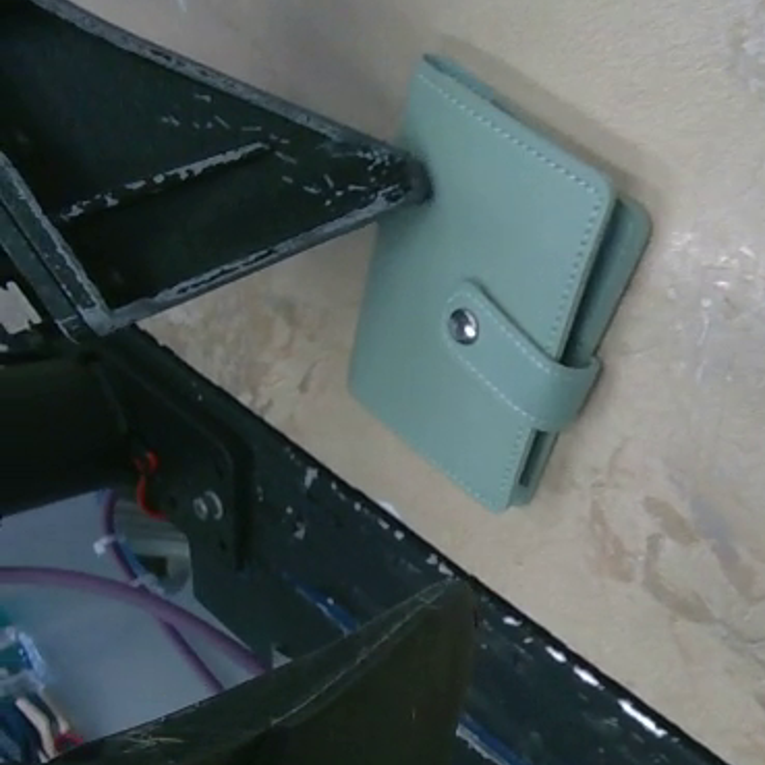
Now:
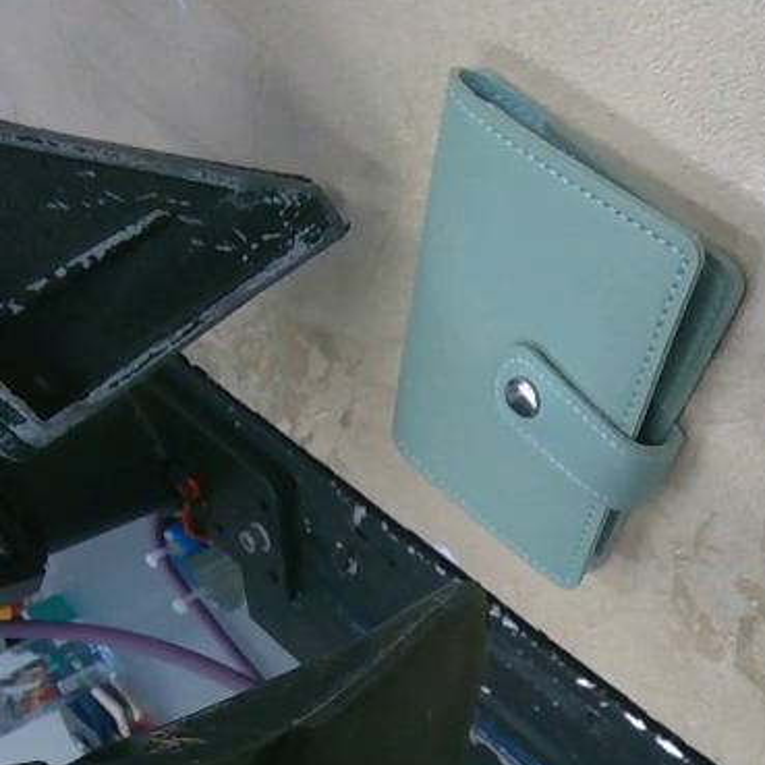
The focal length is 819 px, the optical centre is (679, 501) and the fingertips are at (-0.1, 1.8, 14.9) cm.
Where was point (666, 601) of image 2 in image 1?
[584, 528]
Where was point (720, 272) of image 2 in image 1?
[630, 217]
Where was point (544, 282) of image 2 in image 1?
[484, 227]
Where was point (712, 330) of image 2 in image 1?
[623, 268]
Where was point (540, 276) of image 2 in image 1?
[480, 221]
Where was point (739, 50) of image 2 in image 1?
[645, 36]
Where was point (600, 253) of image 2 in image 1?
[530, 197]
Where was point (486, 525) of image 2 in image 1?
[426, 458]
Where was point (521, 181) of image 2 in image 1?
[472, 140]
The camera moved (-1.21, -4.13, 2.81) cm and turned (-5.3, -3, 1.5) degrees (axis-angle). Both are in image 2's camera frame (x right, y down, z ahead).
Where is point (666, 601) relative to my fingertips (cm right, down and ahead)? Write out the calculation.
Match in image 1: (584, 528)
Lens distortion: small
Corrected for the turn = (584, 528) rotated by (5.3, 3, -1.5) degrees = (627, 454)
Shift in y = 454 − 601 = -147 px
Pixels from centre = 454 − 501 = -47 px
Depth = (focal length × move down − pixels from centre × move ahead) / shift = (819 × (-4.13) − (-47) × 2.81) / (-147) = (-3382.47 − (-132.07)) / (-147) = -3250.4 / (-147) = 22.1 cm
Right of the camera = (x − centre x) × depth / focal length = (666 − 679) × 22.1 / 819 = -0.4 cm
Down from the camera = (y − centre y) × depth / focal length = (601 − 501) × 22.1 / 819 = 2.7 cm
From the fingertips = (right, down, depth) − fingertips = (-0.4, 2.7, 22.1) − (-0.1, 1.8, 14.9) = (-0.3, 0.9, 7.2) cm
Would closing now pinch that exact spot? no
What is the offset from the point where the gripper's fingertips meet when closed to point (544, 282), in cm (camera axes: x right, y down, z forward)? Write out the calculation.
Match in image 1: (484, 227)
Lens distortion: small
Corrected for the turn = (484, 227) rotated by (5.3, 3, -1.5) degrees = (514, 148)
Shift in y = 148 − 282 = -134 px
Pixels from centre = 148 − 501 = -353 px
Depth = (focal length × move down − pixels from centre × move ahead) / shift = (819 × (-4.13) − (-353) × 2.81) / (-134) = (-3382.47 − (-991.93)) / (-134) = -2390.54 / (-134) = 17.8 cm
Right of the camera = (x − centre x) × depth / focal length = (544 − 679) × 17.8 / 819 = -2.9 cm
Down from the camera = (y − centre y) × depth / focal length = (282 − 501) × 17.8 / 819 = -4.8 cm
From the fingertips = (right, down, depth) − fingertips = (-2.9, -4.8, 17.8) − (-0.1, 1.8, 14.9) = (-2.8, -6.6, 2.9) cm
Would closing now pinch that exact spot? no
